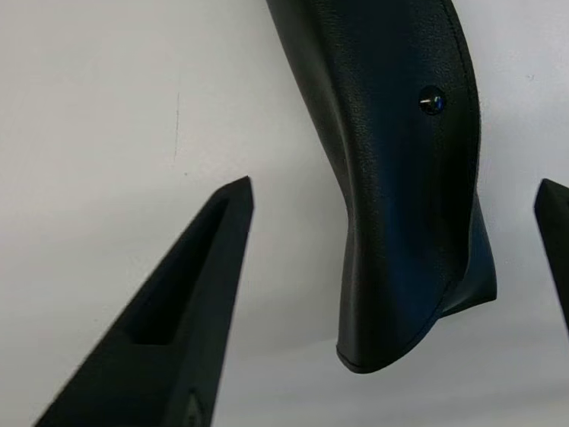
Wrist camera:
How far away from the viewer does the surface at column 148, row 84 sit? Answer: 23.4 cm
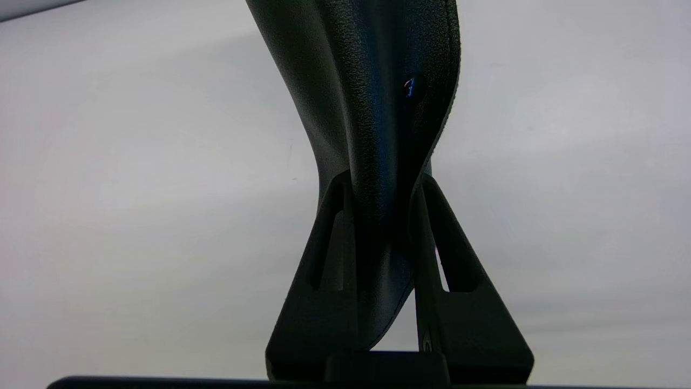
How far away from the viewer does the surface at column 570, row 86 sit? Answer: 21.7 cm
